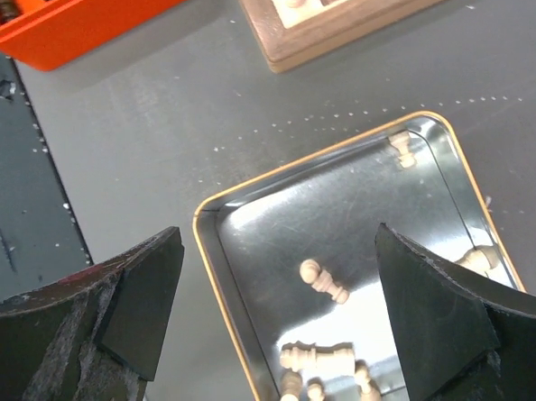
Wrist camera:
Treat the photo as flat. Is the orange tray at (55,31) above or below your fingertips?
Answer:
Above
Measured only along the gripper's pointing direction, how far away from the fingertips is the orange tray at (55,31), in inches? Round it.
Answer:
7 in
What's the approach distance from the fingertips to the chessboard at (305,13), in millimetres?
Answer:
198 mm
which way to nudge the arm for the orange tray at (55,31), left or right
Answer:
Left
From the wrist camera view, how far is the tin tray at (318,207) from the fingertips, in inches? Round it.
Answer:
5 in
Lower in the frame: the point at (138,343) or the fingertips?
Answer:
The point at (138,343)
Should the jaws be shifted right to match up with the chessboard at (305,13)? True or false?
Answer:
True
